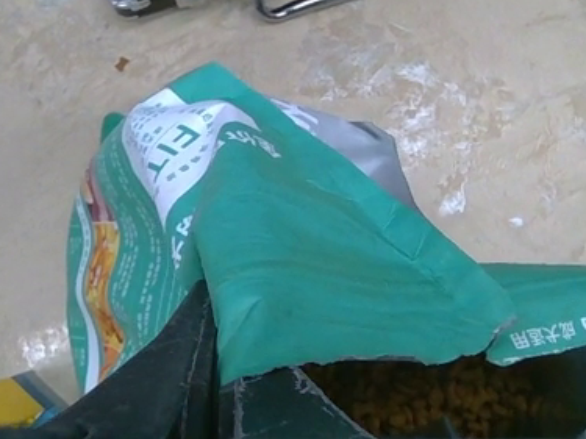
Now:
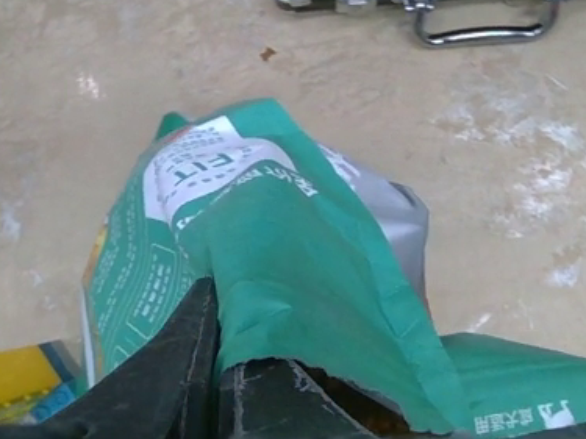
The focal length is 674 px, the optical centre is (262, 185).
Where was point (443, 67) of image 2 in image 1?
[293, 38]
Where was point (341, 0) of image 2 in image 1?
out of view
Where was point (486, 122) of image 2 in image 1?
[346, 79]
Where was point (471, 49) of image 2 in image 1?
[315, 14]
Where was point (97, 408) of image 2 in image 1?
on the gripper
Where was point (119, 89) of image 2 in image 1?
out of view
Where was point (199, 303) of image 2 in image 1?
on the gripper
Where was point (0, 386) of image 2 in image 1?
out of view
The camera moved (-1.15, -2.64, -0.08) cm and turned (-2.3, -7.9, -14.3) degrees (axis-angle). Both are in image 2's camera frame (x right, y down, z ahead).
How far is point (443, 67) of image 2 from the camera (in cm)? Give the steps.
In image 1: (293, 38)
Lens distortion: small
With the camera's turn undone = (293, 38) rotated by (2.3, 7.9, 14.3) degrees = (427, 31)
Parallax in y = 31 - 67 = -36 px
Pixels from centre = 31 - 185 = -154 px
Depth = (focal length * move down - pixels from centre * move ahead) / parallax = (674 * (-2.64) - (-154) * (-0.08)) / (-36) = (-1779.36 - 12.32) / (-36) = -1791.68 / (-36) = 49.8 cm
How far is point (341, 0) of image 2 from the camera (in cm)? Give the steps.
In image 1: out of view, so can't triangulate
Estimated depth: about 47.7 cm
